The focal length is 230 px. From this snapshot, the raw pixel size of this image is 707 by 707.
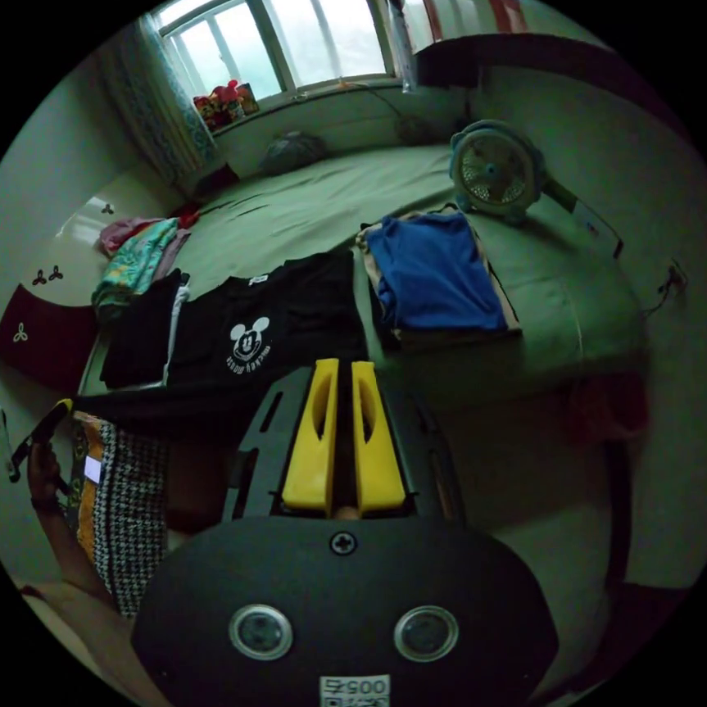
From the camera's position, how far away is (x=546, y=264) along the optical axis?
44.2 cm

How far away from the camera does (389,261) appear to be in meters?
0.434

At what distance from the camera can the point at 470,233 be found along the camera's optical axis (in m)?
0.435

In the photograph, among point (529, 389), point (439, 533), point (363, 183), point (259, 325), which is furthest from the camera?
point (363, 183)

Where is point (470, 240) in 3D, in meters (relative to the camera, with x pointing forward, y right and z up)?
(0.430, 0.253, 0.249)

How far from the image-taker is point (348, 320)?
18.48 inches

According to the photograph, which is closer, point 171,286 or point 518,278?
point 518,278

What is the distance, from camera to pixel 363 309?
479 mm

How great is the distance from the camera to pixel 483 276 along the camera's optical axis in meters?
0.397

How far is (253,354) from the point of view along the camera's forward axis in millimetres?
477

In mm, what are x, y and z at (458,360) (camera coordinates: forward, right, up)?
(393, 191, -11)

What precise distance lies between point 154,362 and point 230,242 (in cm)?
52.9

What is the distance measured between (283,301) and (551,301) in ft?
2.077

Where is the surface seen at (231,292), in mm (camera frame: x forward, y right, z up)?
(601, -353, 183)

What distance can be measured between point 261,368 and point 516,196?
32.11 inches

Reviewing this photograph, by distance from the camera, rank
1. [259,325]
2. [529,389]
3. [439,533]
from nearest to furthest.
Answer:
[439,533] → [529,389] → [259,325]

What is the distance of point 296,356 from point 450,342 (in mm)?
290

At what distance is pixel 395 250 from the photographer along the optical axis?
43.5cm

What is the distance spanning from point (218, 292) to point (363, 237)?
17.79 inches

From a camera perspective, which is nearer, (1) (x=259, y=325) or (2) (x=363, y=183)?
(1) (x=259, y=325)

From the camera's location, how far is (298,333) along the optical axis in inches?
18.78

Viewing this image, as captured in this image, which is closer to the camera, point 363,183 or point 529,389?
point 529,389

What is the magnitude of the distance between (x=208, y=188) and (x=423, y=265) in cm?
190.2
